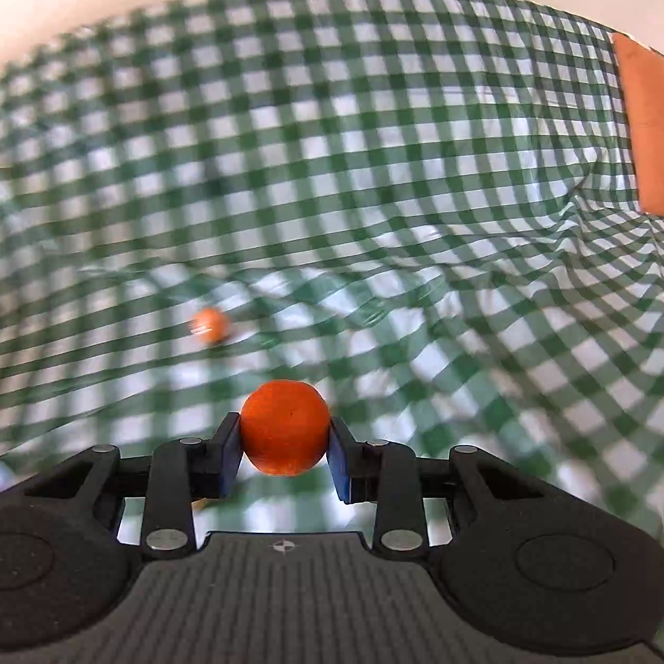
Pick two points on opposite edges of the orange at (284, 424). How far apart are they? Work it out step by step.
True size ≈ 3.2 cm
Endpoints: (280, 474), (288, 380)
Apparent size = √((288 - 280)² + (474 - 380)²) = 94 px
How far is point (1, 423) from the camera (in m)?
0.369
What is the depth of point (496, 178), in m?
0.550
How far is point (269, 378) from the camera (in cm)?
38.0
